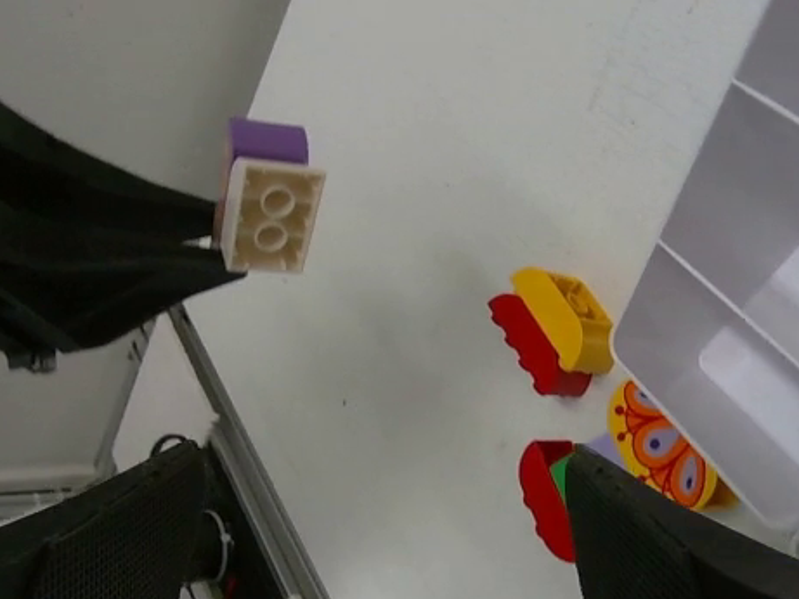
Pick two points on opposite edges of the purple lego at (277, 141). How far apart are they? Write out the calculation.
Real size ≈ 3.1 cm
Edges: (229, 141), (307, 141)
Size in pixels = 307 − 229 = 78 px
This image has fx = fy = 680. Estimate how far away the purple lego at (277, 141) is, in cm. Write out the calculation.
Depth = focal length × real size / size in pixels = 680 × 3.1 / 78 = 27.0 cm
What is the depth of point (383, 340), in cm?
48.2
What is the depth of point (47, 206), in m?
0.27
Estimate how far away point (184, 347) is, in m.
0.73
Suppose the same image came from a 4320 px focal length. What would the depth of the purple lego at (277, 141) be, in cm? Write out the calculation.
Depth = focal length × real size / size in pixels = 4320 × 3.1 / 78 = 171.7 cm
